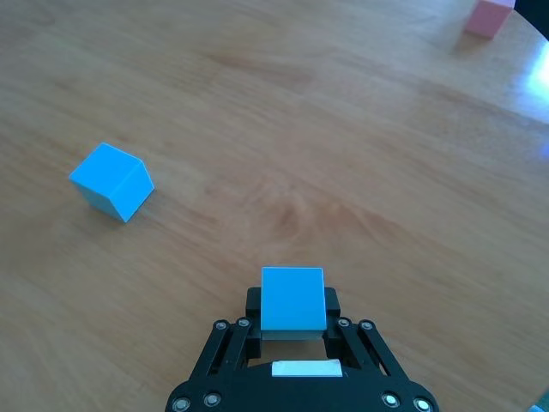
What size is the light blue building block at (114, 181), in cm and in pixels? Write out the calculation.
Real size: about 4.1 cm
Endpoints: (87, 158), (141, 203)
Apparent size = sqrt((141 - 87)^2 + (203 - 158)^2) = 70 px
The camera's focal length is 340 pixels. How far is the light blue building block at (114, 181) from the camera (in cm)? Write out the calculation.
Distance from the camera = focal length * real size / apparent size = 340 * 4.1 / 70 = 19.9 cm
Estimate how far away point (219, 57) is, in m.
0.30
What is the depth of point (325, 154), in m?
0.25
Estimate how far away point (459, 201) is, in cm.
23.2
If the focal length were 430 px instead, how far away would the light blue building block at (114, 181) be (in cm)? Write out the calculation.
Distance from the camera = focal length * real size / apparent size = 430 * 4.1 / 70 = 25.2 cm
